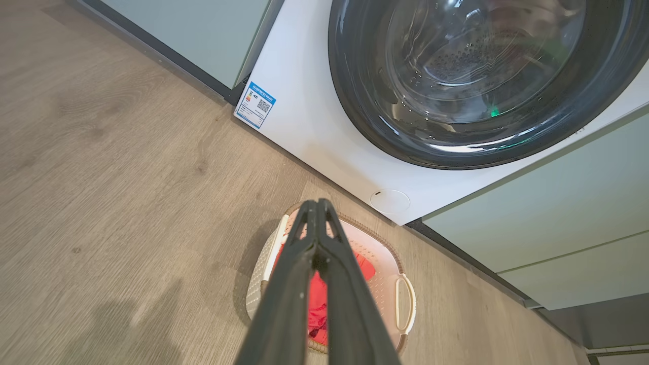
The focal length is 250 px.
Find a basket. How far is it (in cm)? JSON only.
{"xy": [368, 244], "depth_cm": 54.6}
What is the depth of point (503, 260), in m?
0.852
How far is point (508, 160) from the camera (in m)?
0.497
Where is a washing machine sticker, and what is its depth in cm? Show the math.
Position in the image: (257, 103)
Opposite edges: (243, 98), (268, 113)
Apparent size = √((268 - 243)² + (113 - 98)²) = 29 px
Real size ≈ 6.7 cm
Distance = focal length · real size / apparent size = 250 · 6.7 / 29 = 57.8 cm
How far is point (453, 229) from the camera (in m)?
0.783
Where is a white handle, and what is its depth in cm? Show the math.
Position in the image: (404, 330)
Opposite edges: (405, 276), (405, 334)
Apparent size = 334 - 276 = 58 px
Real size ≈ 10.7 cm
Distance = focal length · real size / apparent size = 250 · 10.7 / 58 = 46.1 cm
